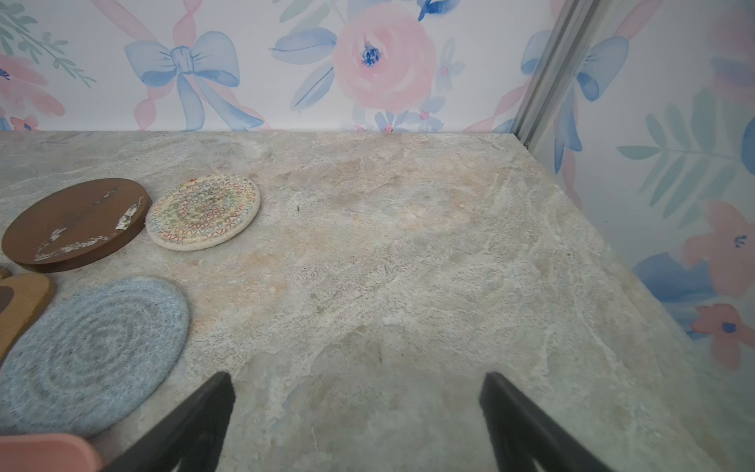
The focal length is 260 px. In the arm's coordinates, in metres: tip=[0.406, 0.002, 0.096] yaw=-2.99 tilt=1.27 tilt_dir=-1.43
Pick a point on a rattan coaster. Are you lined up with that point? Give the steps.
Rattan coaster: at (205, 212)
Going straight down, the gripper lands at: (357, 441)
Offset right in the picture ≈ -0.162 m
Offset up in the picture ≈ 0.180 m
Picture right, in the arm's axes = (cos(yaw), sin(yaw)) = (cos(-2.99), sin(-2.99)) = (-0.989, -0.151)
Picture up, in the arm's axes = (-sin(yaw), cos(yaw)) = (0.151, -0.989)
Move = offset right × picture right + offset up × picture up = -0.162 × (-0.989, -0.151) + 0.180 × (0.151, -0.989) = (0.187, -0.154) m
Target = tip + move = (0.406, 0.002) + (0.187, -0.154) = (0.593, -0.152) m
Length of the move = √(0.187² + (-0.154)²) = 0.242 m
Lined up (within 0.02 m)? 0.242 ≥ 0.02, so no
